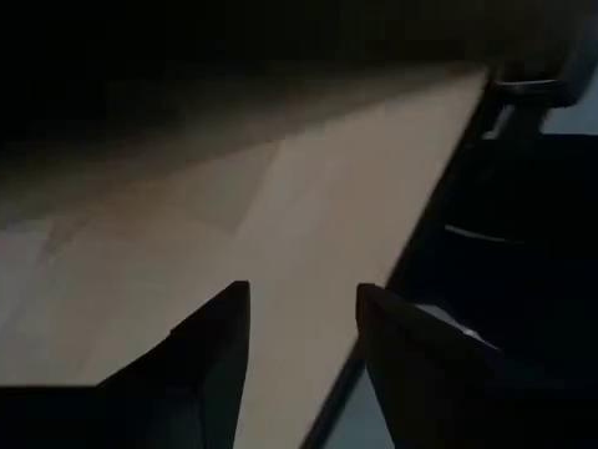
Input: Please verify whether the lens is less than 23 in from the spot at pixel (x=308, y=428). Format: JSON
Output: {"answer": true}
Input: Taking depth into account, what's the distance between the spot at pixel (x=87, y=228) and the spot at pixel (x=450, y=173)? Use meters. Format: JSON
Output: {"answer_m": 0.252}
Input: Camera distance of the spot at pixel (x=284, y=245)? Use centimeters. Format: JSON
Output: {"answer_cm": 26.0}
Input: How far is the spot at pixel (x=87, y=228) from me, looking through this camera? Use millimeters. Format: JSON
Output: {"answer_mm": 203}
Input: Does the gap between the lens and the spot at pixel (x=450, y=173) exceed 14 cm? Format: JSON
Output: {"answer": true}
